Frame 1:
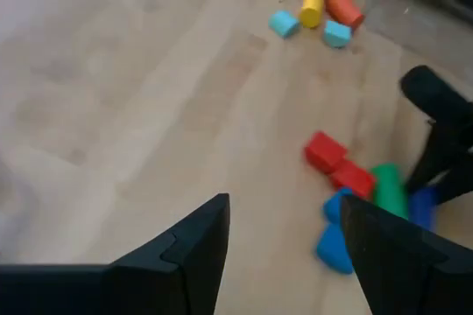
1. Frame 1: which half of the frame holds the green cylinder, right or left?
right
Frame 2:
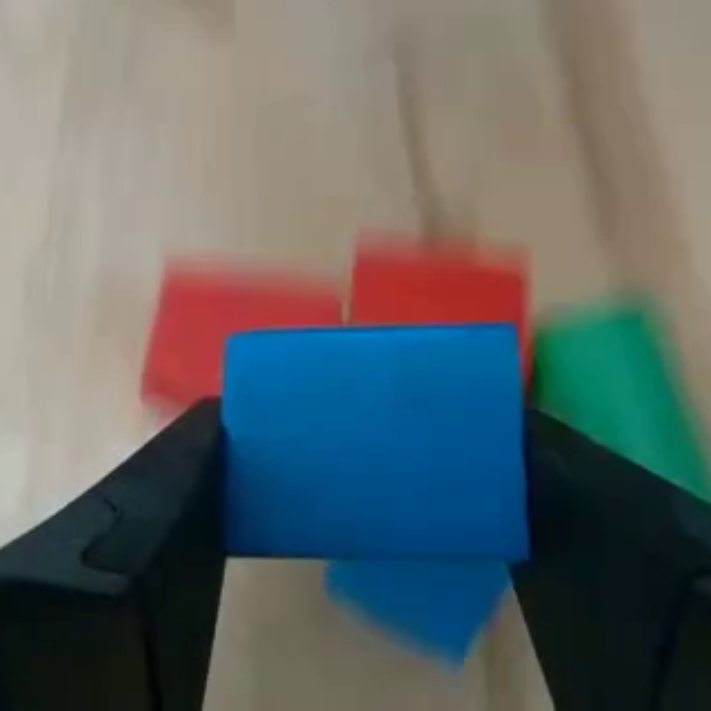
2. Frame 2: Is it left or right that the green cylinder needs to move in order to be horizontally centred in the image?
left
